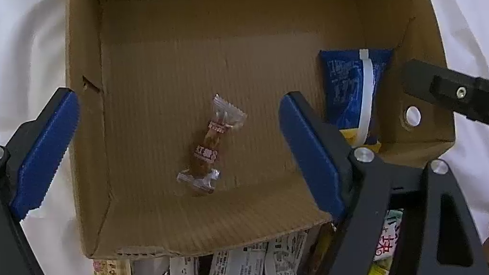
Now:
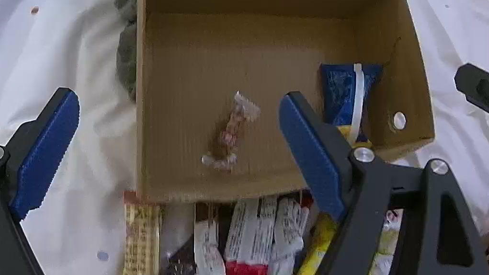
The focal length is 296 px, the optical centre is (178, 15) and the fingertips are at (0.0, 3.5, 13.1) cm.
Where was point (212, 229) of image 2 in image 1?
[189, 266]
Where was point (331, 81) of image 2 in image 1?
[333, 72]
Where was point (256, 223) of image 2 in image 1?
[243, 256]
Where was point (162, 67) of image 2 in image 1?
[122, 69]
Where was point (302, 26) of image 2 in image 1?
[295, 4]
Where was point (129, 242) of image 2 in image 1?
out of view
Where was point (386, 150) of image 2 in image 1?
[399, 154]
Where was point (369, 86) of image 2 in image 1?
[378, 77]
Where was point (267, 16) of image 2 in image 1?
out of view
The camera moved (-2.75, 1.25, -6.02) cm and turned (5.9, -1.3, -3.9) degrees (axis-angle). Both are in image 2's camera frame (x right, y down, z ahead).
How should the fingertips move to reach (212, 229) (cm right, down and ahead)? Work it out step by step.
Same point in image 1: (189, 266)
Lens distortion: too large to triangulate
Depth ≈ 18.4 cm
Right of the camera ≈ 2.7 cm
Down from the camera ≈ 16.6 cm
Offset = (right, down, depth) - fingertips = (2.7, 16.6, 18.4) - (0.0, 3.5, 13.1) = (2.7, 13.1, 5.3) cm
Between the fingers? no
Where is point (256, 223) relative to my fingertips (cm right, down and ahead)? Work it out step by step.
Same point in image 1: (243, 256)
Lens distortion: too large to triangulate
Depth ≈ 18.7 cm
Right of the camera ≈ 6.3 cm
Down from the camera ≈ 16.6 cm
Offset = (right, down, depth) - fingertips = (6.3, 16.6, 18.7) - (0.0, 3.5, 13.1) = (6.3, 13.1, 5.6) cm
Between the fingers? no
